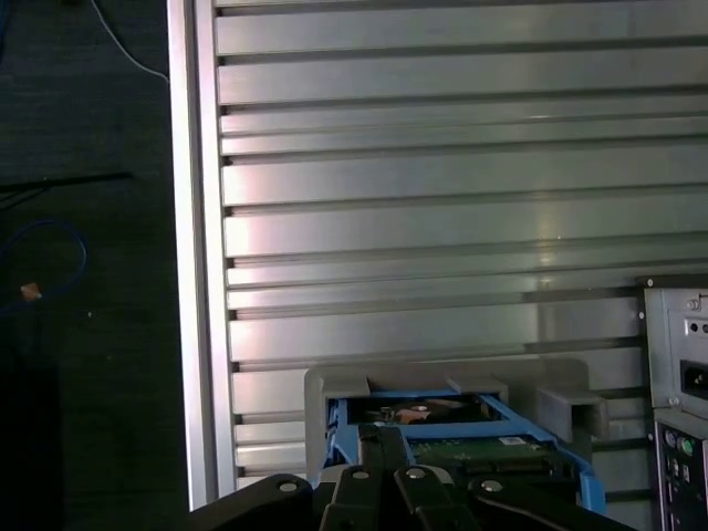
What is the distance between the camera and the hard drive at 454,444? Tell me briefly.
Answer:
Estimated at 209 mm.
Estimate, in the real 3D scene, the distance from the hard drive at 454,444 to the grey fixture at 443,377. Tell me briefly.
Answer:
Looks like 124 mm.
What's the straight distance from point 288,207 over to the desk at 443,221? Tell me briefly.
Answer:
I'd say 121 mm.
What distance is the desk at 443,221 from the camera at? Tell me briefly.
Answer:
341 mm.
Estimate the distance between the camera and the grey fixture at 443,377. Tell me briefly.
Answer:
Maybe 331 mm.
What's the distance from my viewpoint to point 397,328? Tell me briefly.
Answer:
Maybe 338 mm.
